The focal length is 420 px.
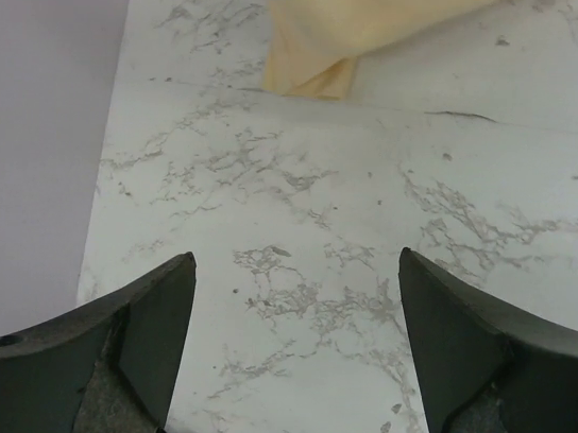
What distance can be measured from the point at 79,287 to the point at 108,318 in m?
0.481

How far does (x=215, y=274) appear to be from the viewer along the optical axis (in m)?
0.403

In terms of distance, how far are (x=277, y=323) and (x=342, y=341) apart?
6.2cm

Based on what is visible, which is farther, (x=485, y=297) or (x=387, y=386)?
(x=387, y=386)

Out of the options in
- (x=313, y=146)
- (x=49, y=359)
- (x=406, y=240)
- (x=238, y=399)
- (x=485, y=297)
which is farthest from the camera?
(x=238, y=399)

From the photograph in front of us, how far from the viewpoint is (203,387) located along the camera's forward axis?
16.11 inches

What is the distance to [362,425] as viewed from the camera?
32.5 cm

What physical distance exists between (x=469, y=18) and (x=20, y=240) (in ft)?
1.535

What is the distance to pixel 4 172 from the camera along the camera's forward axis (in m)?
0.412

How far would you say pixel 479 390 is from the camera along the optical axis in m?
0.083

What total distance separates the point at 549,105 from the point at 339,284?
19.5cm

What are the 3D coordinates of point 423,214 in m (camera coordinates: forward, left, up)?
(0.302, -0.098, 0.001)

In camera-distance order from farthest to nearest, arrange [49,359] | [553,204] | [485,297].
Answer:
[553,204] → [485,297] → [49,359]

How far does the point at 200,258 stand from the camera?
0.413 m

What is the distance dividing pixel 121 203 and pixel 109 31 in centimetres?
19.3

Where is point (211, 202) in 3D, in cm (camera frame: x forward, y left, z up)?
(40.5, 7.4, 1.4)

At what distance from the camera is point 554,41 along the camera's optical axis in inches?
10.22

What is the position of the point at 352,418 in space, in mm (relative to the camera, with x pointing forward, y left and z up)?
(329, -50, -161)

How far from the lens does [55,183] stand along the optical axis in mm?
458

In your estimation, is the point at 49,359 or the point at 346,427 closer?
the point at 49,359

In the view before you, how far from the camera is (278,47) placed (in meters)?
0.363

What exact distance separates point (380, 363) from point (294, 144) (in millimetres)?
191

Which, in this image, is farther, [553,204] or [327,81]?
[327,81]
